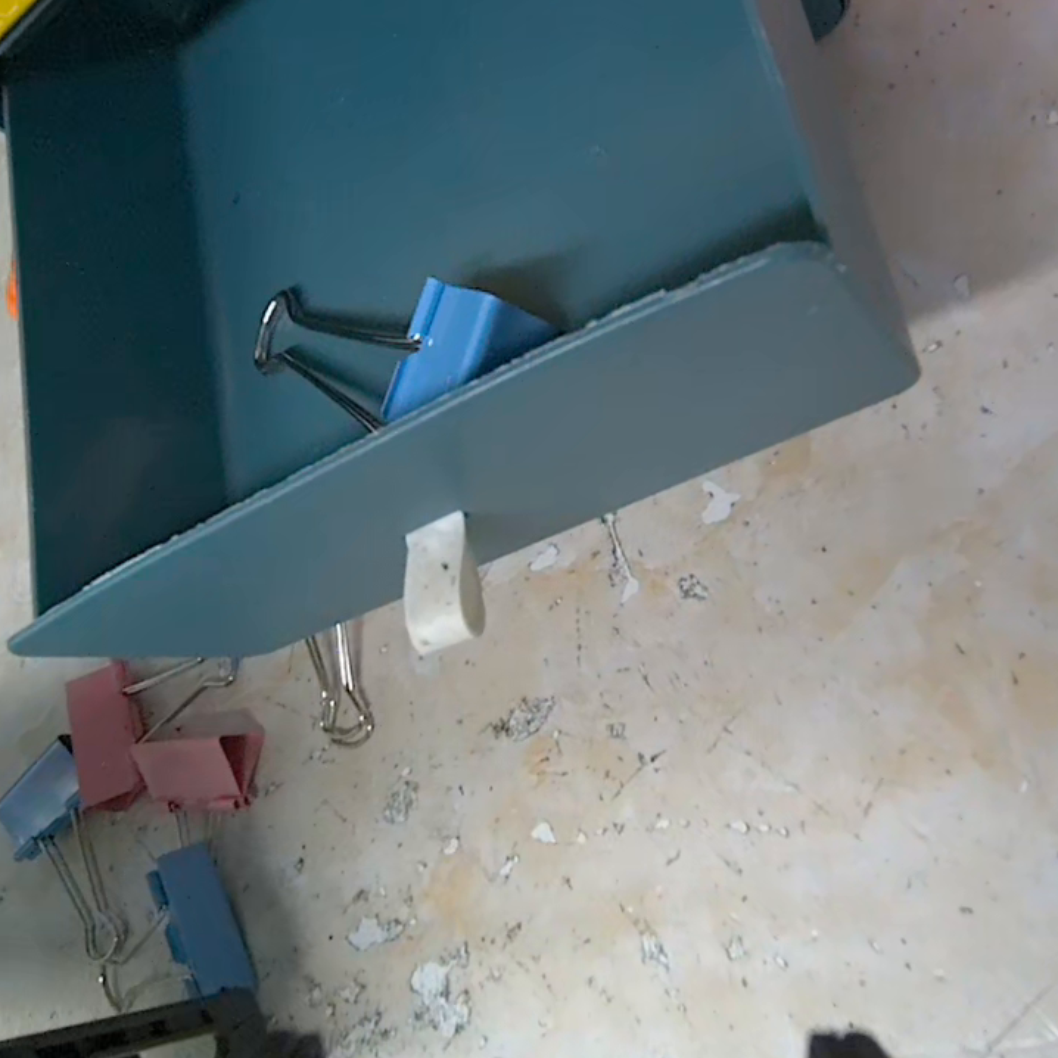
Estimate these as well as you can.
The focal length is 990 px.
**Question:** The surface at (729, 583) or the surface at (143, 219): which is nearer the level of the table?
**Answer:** The surface at (729, 583)

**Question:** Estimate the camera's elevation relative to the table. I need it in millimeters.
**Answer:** 251 mm

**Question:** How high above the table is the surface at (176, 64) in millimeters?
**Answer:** 100 mm

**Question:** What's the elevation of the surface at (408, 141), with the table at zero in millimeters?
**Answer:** 92 mm

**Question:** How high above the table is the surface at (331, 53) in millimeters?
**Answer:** 95 mm

